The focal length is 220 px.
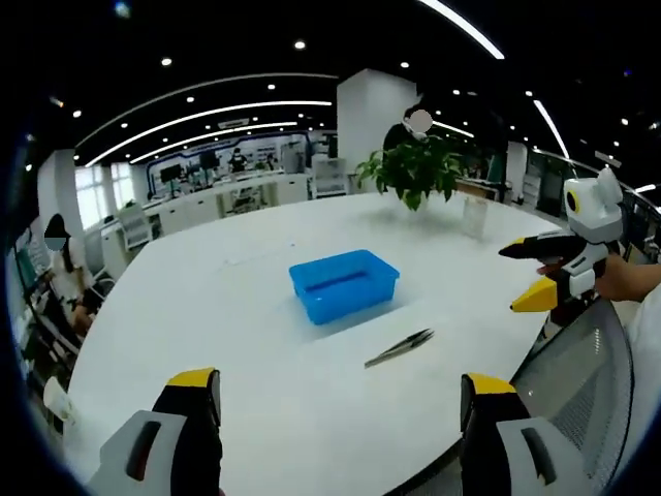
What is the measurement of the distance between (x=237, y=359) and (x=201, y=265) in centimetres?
38.5

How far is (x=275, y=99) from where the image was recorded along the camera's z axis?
3438 millimetres

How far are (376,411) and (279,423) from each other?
11.1cm

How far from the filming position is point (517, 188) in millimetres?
3961

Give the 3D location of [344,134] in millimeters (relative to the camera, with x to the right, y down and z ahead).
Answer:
(24, -2368, 3311)

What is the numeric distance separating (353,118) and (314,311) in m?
3.673

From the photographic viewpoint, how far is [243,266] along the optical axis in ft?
1.697

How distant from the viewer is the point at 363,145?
300.9cm

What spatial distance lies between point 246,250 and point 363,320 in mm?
433

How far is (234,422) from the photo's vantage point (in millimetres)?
186

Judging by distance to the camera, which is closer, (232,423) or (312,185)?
(232,423)

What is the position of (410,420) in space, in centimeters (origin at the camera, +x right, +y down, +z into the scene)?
(7.5, 16.8, 19.3)

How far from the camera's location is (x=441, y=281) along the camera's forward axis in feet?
1.427

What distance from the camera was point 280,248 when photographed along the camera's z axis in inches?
23.63

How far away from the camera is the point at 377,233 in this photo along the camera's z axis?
2.260 ft

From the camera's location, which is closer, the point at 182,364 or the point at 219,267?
the point at 182,364

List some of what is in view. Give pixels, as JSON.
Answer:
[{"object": "container", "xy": [343, 284]}]

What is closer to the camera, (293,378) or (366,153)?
(293,378)
